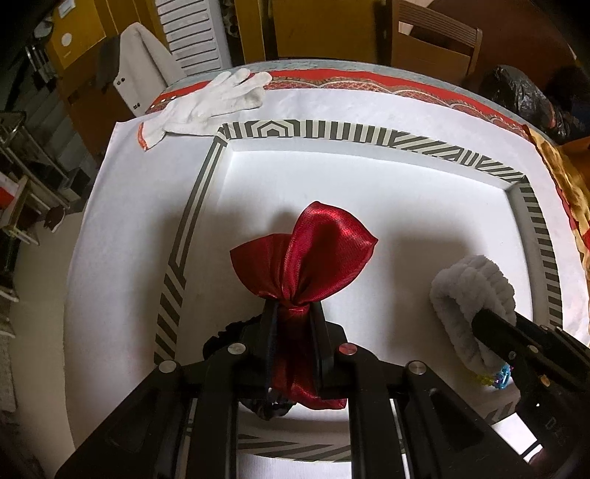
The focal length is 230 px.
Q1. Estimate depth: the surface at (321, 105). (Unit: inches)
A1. 9.1 inches.

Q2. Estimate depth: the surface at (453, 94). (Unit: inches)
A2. 10.5 inches.

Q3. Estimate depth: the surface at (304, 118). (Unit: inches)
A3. 8.7 inches.

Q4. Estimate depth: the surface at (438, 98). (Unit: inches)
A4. 10.0 inches.

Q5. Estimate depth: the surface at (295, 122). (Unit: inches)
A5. 6.5 inches.

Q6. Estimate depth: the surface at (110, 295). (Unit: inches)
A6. 5.9 inches.

